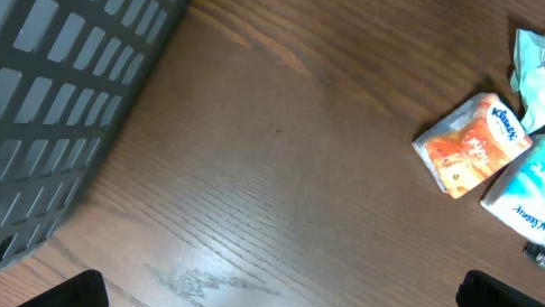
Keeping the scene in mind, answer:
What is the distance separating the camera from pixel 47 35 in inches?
6.72

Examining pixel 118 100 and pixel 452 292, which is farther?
pixel 452 292

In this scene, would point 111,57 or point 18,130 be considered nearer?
point 18,130

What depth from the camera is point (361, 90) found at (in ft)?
1.02

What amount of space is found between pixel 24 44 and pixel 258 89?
7.35 inches

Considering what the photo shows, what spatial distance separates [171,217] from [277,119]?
13.0 centimetres

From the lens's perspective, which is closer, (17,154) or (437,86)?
(17,154)

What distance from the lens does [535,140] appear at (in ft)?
0.95

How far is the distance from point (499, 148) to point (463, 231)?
3.06 inches

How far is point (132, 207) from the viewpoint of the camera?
12.98 inches

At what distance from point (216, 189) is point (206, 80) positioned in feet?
0.32

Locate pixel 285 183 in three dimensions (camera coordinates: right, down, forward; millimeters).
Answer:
(11, 26, 318)

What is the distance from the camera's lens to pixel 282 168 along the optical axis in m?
0.32

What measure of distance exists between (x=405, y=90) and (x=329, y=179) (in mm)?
100

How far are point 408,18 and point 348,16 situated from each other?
0.168 ft

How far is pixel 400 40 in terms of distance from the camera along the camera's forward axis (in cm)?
31.0

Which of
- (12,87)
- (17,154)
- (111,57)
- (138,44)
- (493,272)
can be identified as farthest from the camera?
(493,272)

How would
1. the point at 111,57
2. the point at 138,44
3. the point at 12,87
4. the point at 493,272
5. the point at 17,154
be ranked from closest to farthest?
the point at 12,87
the point at 17,154
the point at 111,57
the point at 138,44
the point at 493,272

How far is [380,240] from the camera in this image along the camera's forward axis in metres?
0.31

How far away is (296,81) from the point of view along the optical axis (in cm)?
31.7

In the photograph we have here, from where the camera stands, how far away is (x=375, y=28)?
0.31 metres

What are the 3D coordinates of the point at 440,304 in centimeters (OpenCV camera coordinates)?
(14.5, 13.0, 30.6)

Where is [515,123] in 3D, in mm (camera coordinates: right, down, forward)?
(185, -23, 274)
